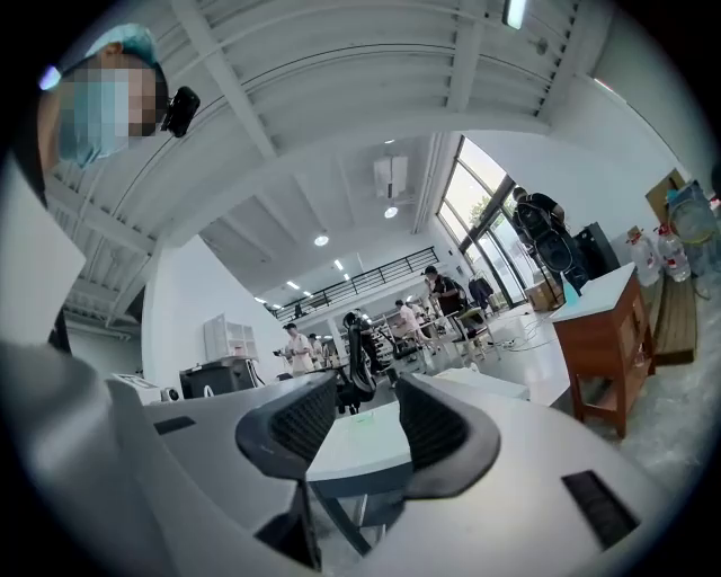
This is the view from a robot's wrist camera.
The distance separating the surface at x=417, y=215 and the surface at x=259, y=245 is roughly 6.39 metres.
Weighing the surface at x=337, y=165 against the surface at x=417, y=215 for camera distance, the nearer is the surface at x=337, y=165.
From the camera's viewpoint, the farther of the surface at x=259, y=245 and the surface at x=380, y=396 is the surface at x=259, y=245.
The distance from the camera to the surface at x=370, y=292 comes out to 6.68 metres.
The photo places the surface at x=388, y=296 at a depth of 7.02 metres.
